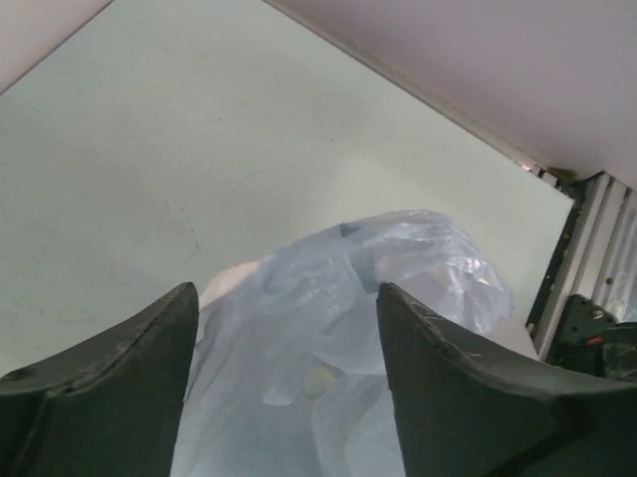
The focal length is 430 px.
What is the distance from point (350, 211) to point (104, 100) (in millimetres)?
339

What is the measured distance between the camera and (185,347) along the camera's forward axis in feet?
0.41

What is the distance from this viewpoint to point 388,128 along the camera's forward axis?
60.7 centimetres

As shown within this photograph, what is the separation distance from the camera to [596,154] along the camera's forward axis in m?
0.65

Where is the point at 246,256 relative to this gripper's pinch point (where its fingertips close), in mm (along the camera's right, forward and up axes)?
(-74, 350, -3)

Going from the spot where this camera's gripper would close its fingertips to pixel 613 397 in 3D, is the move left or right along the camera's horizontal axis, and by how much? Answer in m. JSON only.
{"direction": "right", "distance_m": 0.040}

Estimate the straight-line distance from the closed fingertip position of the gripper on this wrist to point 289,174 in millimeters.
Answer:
411

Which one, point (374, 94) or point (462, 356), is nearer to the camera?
point (462, 356)

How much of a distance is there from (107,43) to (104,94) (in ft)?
0.26

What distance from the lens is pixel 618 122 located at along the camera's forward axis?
0.60 metres

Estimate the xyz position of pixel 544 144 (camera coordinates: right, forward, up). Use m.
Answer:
(0.346, 0.677, 0.145)

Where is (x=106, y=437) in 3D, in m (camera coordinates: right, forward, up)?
(-0.038, 0.073, -0.035)

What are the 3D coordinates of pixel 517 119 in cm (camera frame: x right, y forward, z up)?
(30.0, 66.6, 18.1)

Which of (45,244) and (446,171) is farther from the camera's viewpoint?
(446,171)

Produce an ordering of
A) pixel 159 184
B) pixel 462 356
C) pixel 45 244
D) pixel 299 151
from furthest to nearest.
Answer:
pixel 299 151, pixel 159 184, pixel 45 244, pixel 462 356

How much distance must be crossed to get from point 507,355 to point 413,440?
3.7 centimetres

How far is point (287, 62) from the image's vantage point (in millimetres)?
602

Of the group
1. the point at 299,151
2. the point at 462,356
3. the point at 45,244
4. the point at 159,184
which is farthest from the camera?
the point at 299,151

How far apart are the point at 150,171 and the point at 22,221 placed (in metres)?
0.15

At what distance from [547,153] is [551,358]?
0.32 metres

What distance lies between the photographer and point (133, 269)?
0.46 m

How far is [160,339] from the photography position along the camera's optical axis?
102mm

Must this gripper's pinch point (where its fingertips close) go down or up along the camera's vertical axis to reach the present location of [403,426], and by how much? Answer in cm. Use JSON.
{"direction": "down", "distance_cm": 3.3}

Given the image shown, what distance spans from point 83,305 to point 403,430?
0.42m

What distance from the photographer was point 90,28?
54.2 centimetres

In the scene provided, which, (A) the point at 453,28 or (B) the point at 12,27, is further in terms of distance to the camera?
(A) the point at 453,28

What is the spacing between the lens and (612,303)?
1.962 ft
